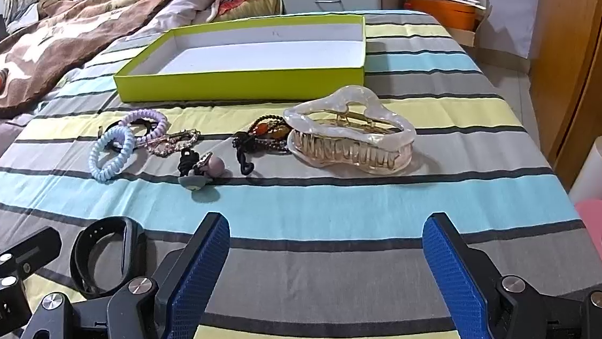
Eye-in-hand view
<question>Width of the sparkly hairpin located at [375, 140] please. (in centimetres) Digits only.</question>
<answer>5.6</answer>
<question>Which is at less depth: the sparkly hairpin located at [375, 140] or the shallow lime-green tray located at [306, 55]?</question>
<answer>sparkly hairpin</answer>
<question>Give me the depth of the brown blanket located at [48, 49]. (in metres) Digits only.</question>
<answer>0.710</answer>
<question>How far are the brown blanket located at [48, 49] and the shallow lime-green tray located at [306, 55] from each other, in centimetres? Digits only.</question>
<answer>89.1</answer>
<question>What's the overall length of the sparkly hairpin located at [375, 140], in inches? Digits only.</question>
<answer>3.5</answer>
